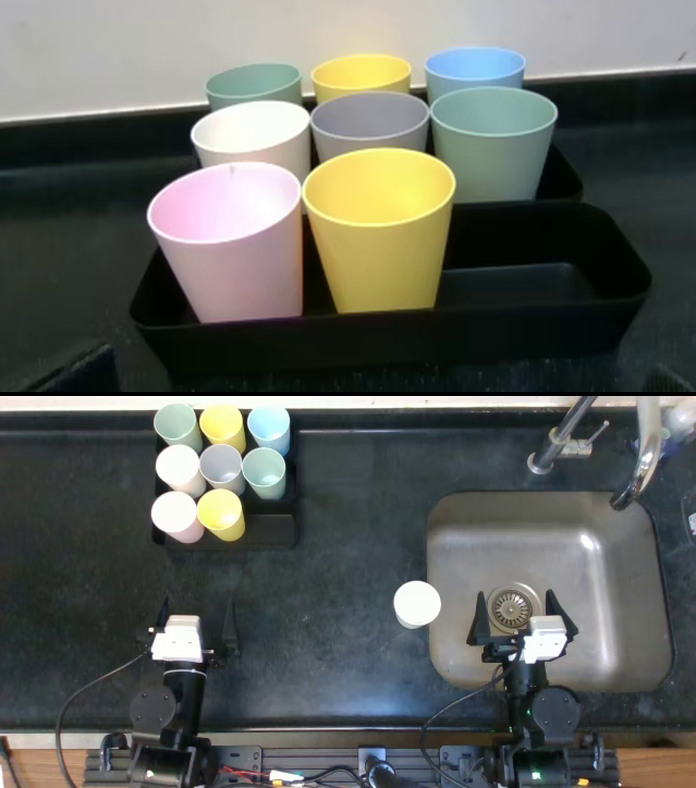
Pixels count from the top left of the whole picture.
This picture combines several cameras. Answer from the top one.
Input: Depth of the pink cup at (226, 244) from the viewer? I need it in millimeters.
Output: ~251 millimeters.
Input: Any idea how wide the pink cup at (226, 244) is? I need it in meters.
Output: ~0.070 meters.
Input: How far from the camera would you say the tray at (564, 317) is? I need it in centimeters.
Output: ~27.3 centimeters.
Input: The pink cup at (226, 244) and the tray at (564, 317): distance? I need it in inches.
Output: ~6.7 inches.
